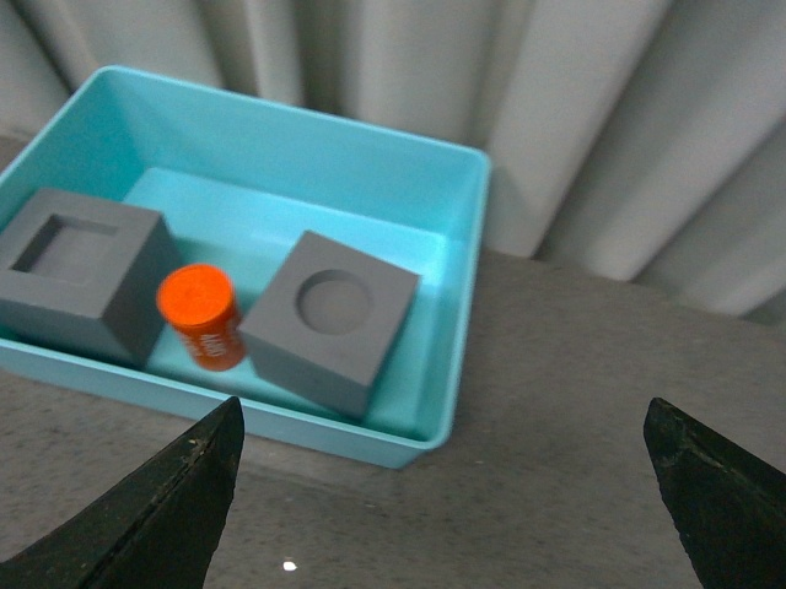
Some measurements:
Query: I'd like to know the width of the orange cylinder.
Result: Looks like 4.2 cm.
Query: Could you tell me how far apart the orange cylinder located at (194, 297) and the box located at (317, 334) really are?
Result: The distance is about 8.3 cm.
